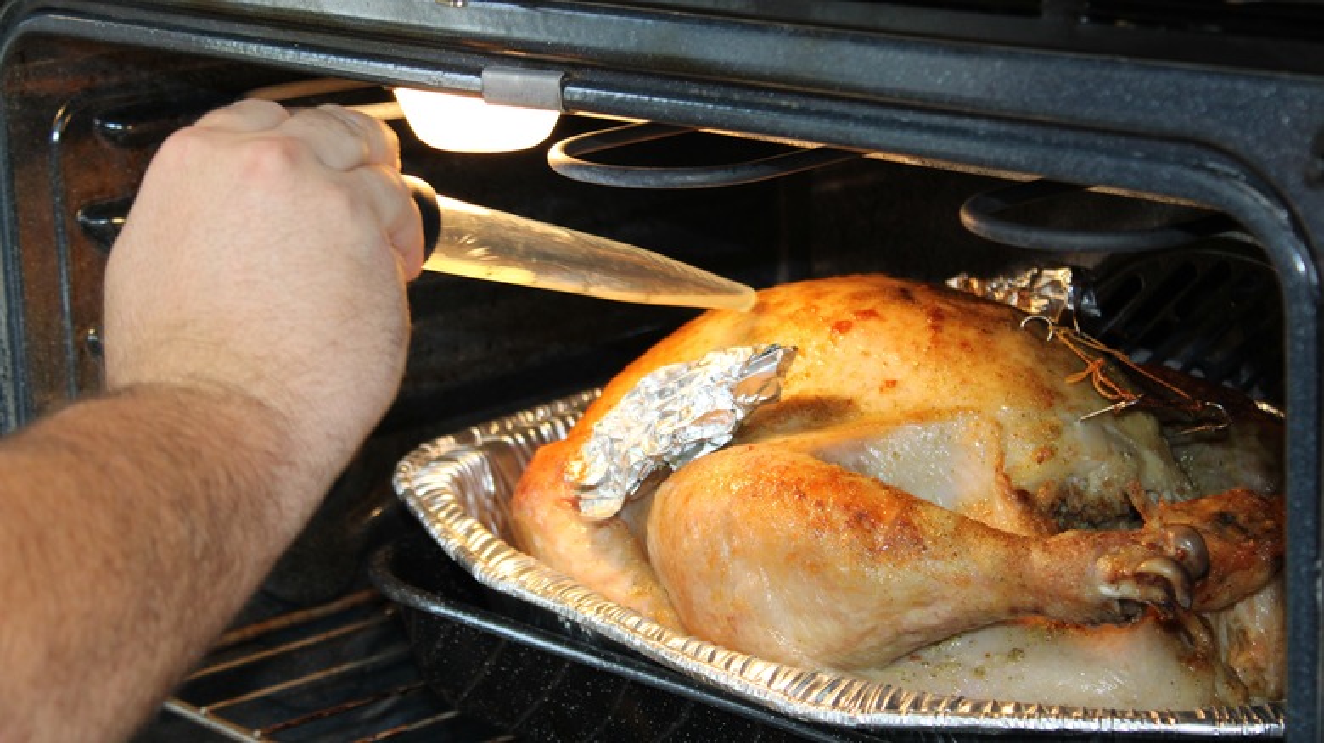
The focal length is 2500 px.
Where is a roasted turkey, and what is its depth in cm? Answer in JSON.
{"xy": [946, 513], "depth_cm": 98.3}
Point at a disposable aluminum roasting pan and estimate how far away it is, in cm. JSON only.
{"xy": [640, 643], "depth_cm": 103.6}
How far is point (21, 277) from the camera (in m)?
1.105
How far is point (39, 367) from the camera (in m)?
1.120
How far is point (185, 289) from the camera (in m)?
0.888
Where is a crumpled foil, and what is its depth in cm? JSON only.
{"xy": [673, 421], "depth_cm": 108.1}
